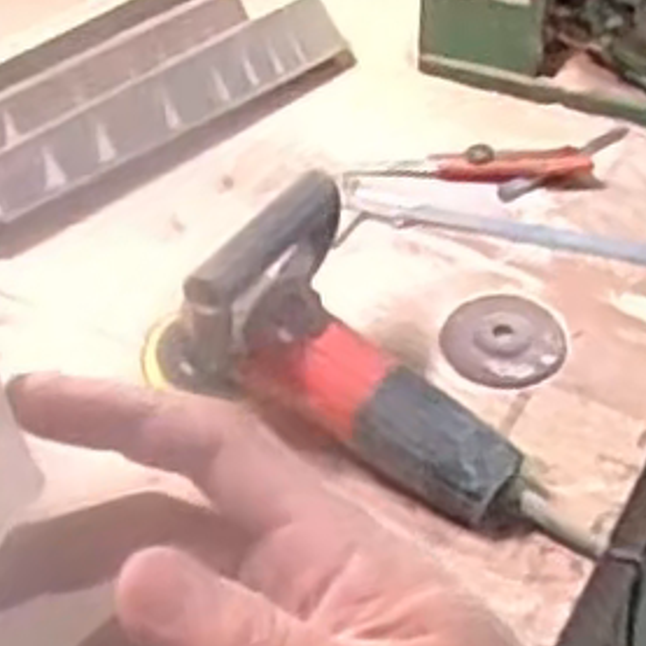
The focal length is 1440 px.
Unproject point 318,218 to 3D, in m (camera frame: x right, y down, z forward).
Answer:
(-0.003, -0.066, 0.912)

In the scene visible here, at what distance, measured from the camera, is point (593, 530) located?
0.91 meters

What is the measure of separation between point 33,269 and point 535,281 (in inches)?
14.47

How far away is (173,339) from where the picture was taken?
1001mm

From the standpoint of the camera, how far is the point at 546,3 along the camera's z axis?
3.790ft

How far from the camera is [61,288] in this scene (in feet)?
3.50

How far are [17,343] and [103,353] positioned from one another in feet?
0.19

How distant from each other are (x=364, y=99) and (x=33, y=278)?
1.027 ft

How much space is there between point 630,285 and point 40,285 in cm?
43.1

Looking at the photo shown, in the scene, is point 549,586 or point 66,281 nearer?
point 549,586

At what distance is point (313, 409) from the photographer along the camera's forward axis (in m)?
0.92

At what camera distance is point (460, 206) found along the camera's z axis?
112.9 cm

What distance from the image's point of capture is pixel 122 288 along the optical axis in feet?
3.52

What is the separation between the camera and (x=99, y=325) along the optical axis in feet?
3.43

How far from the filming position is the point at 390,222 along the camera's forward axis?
1118mm

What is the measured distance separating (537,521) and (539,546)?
0.02 meters

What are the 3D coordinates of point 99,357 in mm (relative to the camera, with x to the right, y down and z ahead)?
(-154, 24, 1028)

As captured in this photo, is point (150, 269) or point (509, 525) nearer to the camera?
point (509, 525)

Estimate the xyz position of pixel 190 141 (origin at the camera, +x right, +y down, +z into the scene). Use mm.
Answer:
(-104, -144, 1151)

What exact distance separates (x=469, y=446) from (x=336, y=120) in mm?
382

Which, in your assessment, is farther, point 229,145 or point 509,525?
point 229,145
